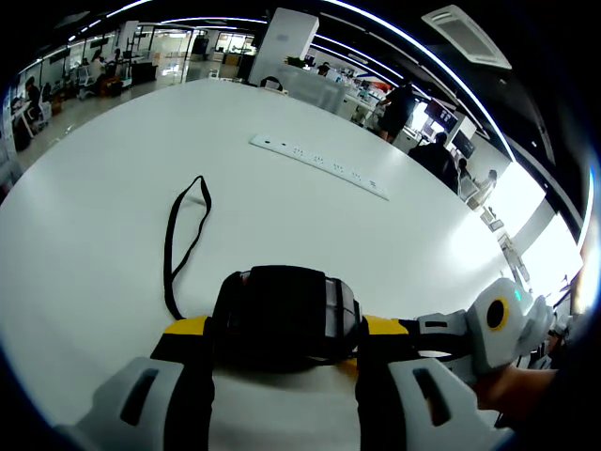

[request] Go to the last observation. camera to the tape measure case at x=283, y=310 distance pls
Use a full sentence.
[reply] The camera is separated from the tape measure case at x=283, y=310 by 0.079 m.
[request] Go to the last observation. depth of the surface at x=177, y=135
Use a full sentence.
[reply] Looking through the camera, the surface at x=177, y=135 is about 0.273 m away.
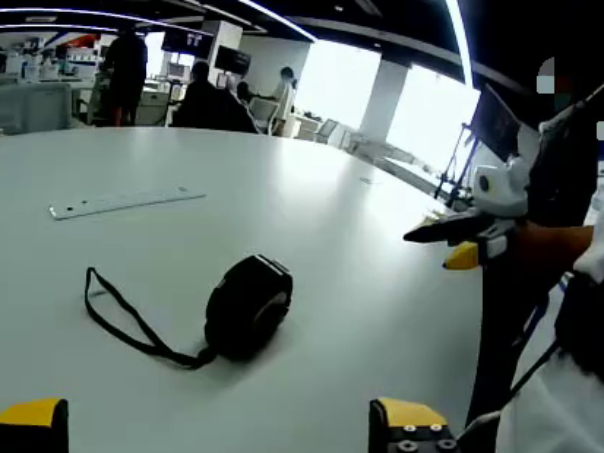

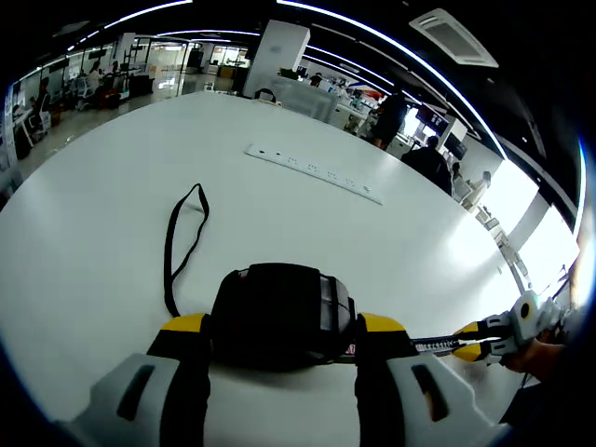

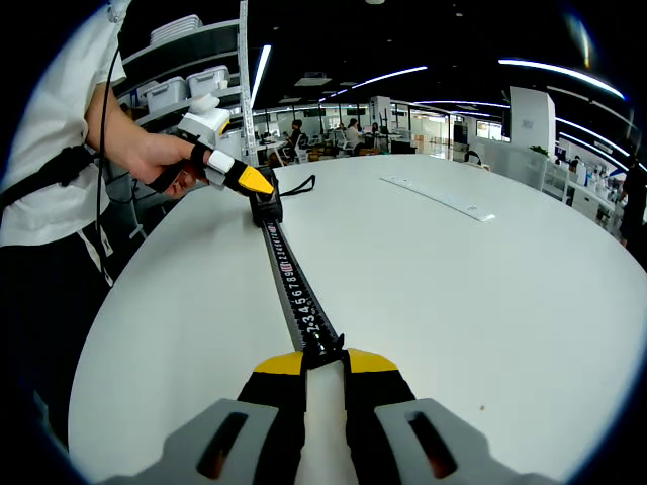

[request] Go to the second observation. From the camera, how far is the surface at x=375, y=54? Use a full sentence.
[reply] The surface at x=375, y=54 appears at a camera distance of 5.340 m.
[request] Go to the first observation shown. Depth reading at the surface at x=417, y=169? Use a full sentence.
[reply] From where the picture was taken, the surface at x=417, y=169 is about 0.740 m away.
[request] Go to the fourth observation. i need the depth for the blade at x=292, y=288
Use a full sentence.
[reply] The depth of the blade at x=292, y=288 is 0.170 m.
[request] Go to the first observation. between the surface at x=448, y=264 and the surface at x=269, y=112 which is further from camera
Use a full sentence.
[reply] Between the surface at x=448, y=264 and the surface at x=269, y=112, the more distant from the lens is the surface at x=269, y=112.
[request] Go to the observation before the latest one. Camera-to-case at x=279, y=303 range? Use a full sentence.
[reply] From where the picture was taken, the case at x=279, y=303 is about 0.082 m away.
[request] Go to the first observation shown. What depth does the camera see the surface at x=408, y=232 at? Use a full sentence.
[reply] The surface at x=408, y=232 lies at roughly 0.324 m from the camera.
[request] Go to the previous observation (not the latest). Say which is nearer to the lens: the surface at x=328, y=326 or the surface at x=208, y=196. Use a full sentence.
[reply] Of the surface at x=328, y=326 and the surface at x=208, y=196, the one in front from the camera's view is the surface at x=328, y=326.
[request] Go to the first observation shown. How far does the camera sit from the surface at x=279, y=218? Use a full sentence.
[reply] The surface at x=279, y=218 sits 0.229 m from the camera.
